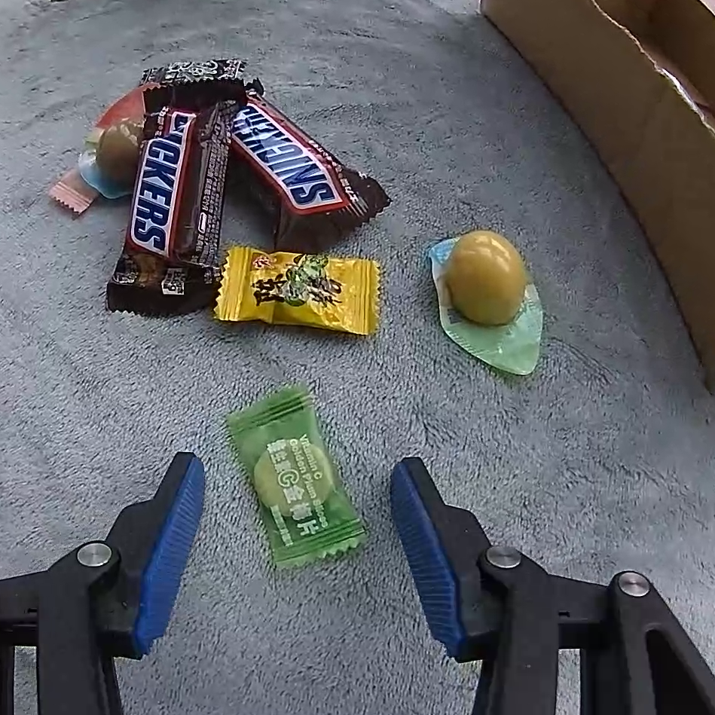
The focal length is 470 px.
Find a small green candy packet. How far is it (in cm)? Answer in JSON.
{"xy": [309, 517], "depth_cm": 11.7}
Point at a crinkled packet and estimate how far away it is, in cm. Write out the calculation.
Position in the image: (279, 288)
Endpoints: (221, 282), (377, 298)
Apparent size = sqrt((377 - 221)^2 + (298 - 282)^2) = 157 px
True size ≈ 4.7 cm
Distance = focal length * true size / apparent size = 470 * 4.7 / 157 = 14.1 cm
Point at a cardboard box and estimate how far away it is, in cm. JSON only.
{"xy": [581, 10], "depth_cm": 12.7}
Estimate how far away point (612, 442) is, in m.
0.121
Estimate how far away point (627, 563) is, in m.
0.106
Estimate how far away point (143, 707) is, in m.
0.098
